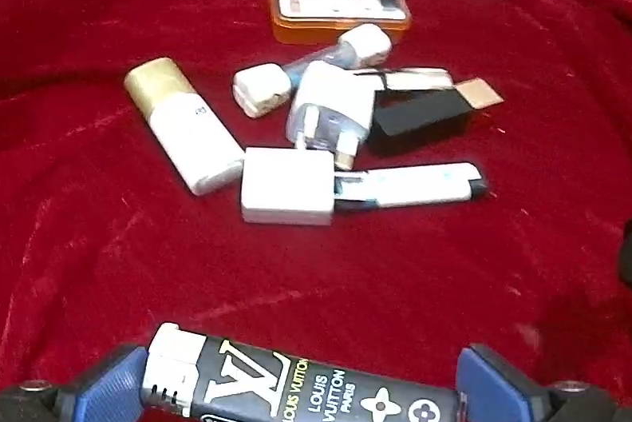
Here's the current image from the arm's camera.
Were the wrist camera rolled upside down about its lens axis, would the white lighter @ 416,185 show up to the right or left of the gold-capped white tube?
left
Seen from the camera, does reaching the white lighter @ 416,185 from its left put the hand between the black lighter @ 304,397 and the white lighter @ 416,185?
yes
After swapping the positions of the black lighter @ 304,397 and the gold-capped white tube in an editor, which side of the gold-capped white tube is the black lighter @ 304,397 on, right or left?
left
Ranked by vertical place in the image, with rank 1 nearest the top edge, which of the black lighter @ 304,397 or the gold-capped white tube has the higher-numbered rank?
the black lighter
